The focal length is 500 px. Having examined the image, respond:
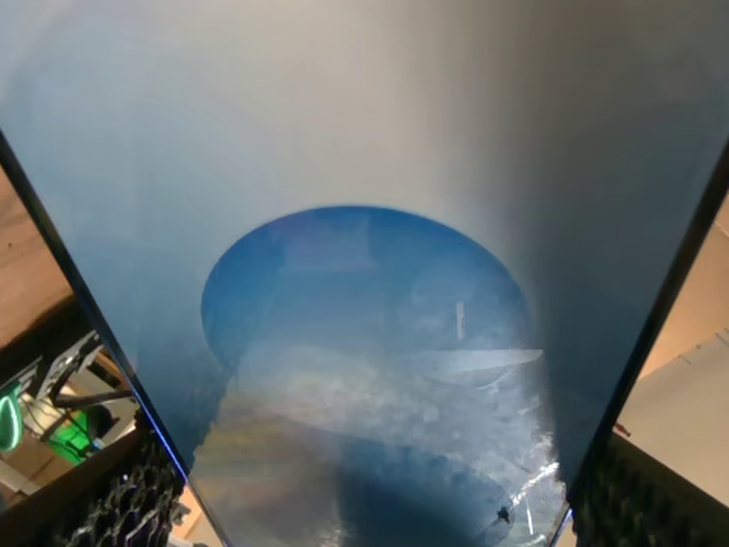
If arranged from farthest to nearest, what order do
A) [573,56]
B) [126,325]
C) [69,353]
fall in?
[69,353], [126,325], [573,56]

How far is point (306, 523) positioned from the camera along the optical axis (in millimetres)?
92

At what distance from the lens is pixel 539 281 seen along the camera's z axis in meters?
0.06

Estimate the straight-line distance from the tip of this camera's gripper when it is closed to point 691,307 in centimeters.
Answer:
95.3

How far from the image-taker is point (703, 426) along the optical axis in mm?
1645

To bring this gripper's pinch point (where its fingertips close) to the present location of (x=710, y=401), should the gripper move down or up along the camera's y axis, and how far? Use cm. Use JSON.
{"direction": "down", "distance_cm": 40.7}

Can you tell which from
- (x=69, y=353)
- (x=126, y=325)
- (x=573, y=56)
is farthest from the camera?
(x=69, y=353)

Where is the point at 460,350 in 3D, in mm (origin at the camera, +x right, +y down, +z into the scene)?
(13, 11, 68)

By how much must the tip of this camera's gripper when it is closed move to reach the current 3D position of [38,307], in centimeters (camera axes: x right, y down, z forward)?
(-23.4, -1.0, 26.0)

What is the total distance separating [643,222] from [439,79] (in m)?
0.03

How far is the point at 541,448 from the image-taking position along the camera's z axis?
76 mm

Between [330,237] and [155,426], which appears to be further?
[155,426]

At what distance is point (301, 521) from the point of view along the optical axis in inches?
3.61

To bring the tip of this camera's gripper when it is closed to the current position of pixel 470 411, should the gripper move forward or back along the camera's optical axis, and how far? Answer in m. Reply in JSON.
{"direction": "back", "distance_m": 0.022}

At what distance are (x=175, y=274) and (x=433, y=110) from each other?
4.0cm

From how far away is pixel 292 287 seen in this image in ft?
0.22

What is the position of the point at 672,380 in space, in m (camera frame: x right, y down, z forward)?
(1.083, 0.377, 1.690)

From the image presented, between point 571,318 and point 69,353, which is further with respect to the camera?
point 69,353

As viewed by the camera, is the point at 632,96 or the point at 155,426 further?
the point at 155,426

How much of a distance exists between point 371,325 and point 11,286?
31.2 cm

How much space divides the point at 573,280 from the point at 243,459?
0.199 ft

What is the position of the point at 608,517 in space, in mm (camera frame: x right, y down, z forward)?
(41, 41, 80)

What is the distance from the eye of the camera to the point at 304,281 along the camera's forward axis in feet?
0.21

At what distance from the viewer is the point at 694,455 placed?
1652mm

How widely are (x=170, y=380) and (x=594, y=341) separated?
63 millimetres

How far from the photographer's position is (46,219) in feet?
0.21
